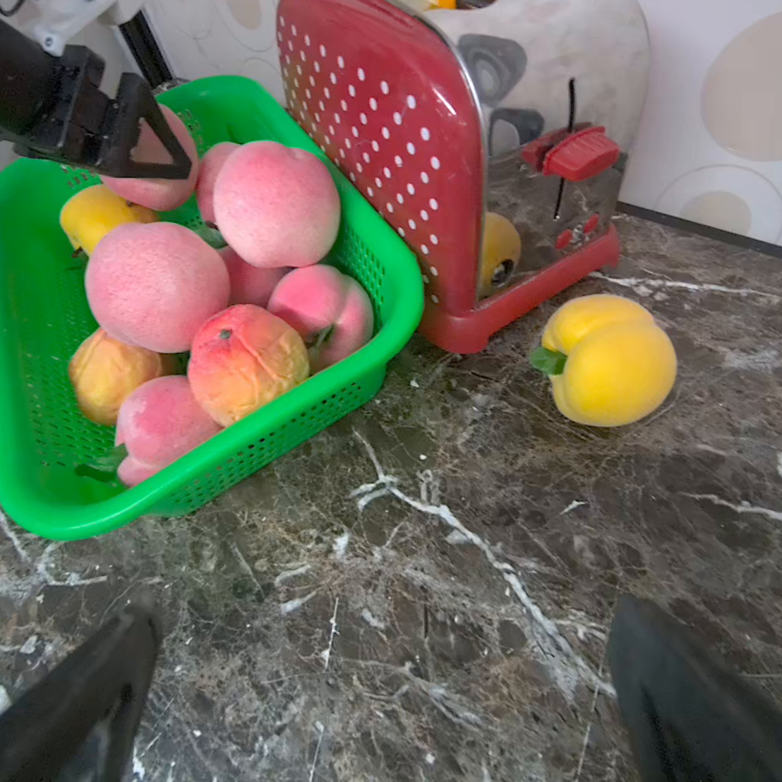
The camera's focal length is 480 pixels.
how far ahead of the gripper tips is the green basket near [80, 521] along its axis
(Unit: centimetres) about 11.4 centimeters
Is the red white-dotted toaster near [374, 141] beyond where the jaws end up after a 10 centimeters advance along their pointing direction? yes
Left or right of the gripper: the green basket near [80, 521]? left
How far do I shift left or right to line up with the red white-dotted toaster near [374, 141], in centimetres? left: 1.1 centimeters
how much up/down does the arm need to go, in the end effector's frame, to face the red white-dotted toaster near [374, 141] straight on
(Unit: centimetres) up: 6.6 centimeters
